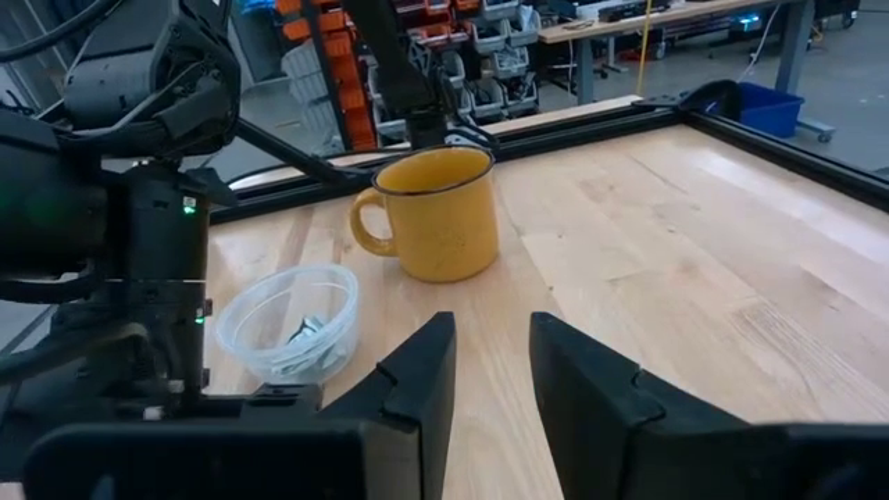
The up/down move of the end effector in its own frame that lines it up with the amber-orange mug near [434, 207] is 3.7 centimeters down.
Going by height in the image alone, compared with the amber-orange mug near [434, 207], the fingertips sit lower.
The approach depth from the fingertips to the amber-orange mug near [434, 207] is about 26.0 centimeters.
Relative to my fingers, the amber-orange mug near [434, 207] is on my left.
